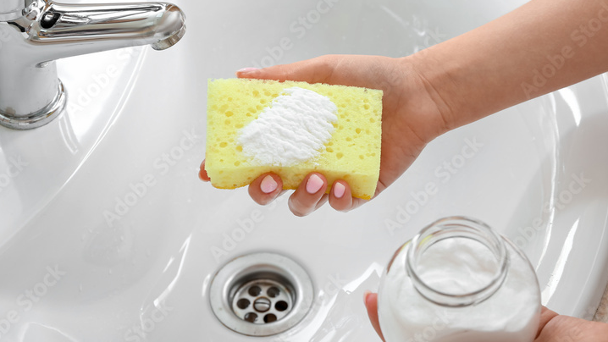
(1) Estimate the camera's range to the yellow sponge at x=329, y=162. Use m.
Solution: Approximately 0.663 m
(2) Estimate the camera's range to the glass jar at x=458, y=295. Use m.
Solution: Approximately 0.534 m
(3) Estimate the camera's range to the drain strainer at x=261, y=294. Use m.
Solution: Approximately 0.792 m
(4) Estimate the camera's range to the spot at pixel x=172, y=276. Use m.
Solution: Approximately 0.778 m
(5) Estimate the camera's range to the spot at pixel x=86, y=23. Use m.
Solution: Approximately 0.644 m
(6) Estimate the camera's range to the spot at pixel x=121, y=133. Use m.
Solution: Approximately 0.746 m
